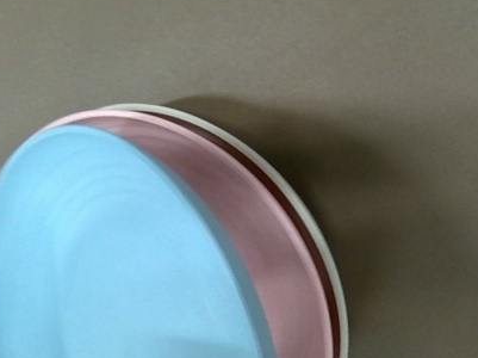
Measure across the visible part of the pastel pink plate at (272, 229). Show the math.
Physical span ~ 15.1 cm
Edge pixels: (120, 108), (346, 350)
Apparent span = sqrt((346 - 120)**2 + (350 - 108)**2) = 331 px
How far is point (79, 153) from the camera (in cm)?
18.4
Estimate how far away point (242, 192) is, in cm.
18.6
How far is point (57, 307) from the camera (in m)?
0.227
